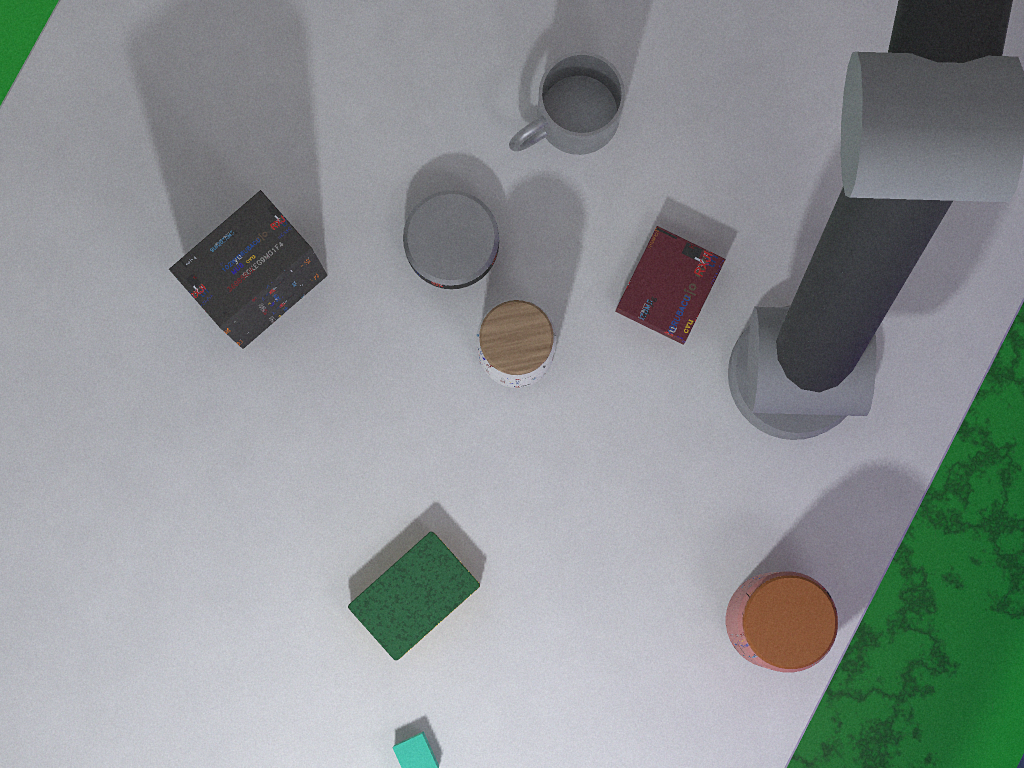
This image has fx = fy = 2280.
the jar at pixel (782, 621) depth = 1.88 m
the spot at (870, 247) vs the mug at pixel (576, 105) closest = the spot at (870, 247)
distance the box at pixel (250, 270) to the mug at pixel (576, 105) = 0.36 m
range to the box at pixel (250, 270) = 1.88 m
the spot at (545, 121) distance to camera = 1.98 m
nearer the camera, the spot at (750, 610) or the spot at (963, 72) = the spot at (963, 72)
range to the spot at (485, 95) = 2.06 m
